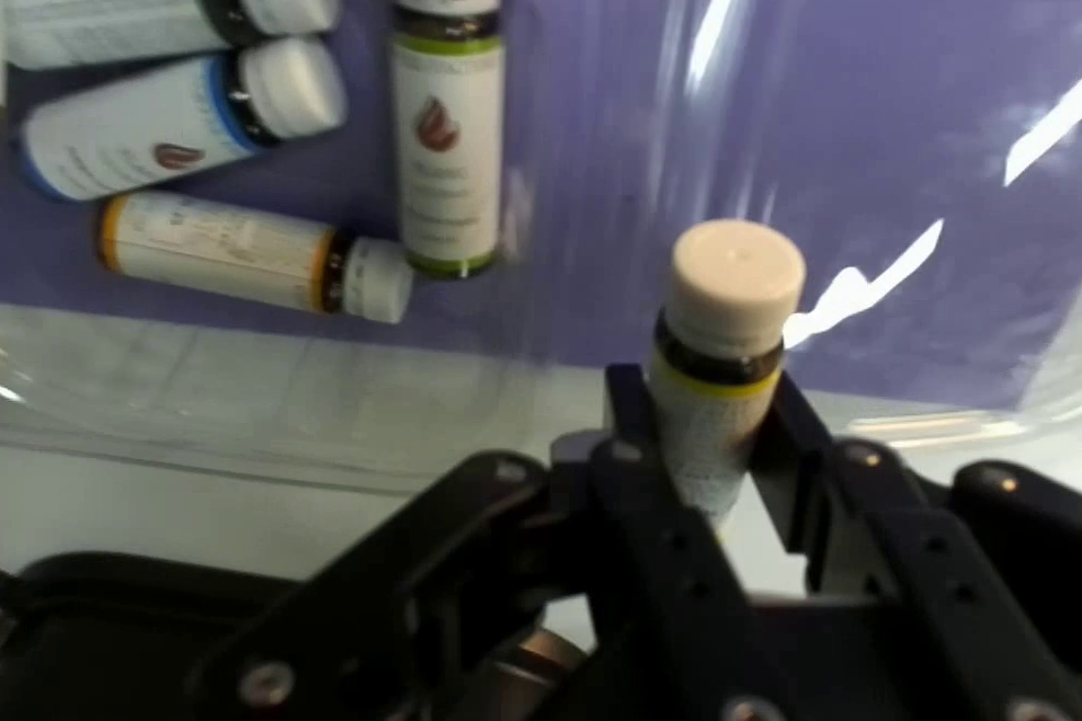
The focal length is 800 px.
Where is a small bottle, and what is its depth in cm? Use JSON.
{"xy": [179, 119], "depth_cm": 17.7}
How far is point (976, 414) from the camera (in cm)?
24.1
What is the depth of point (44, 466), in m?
0.293
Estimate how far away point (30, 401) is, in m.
0.270
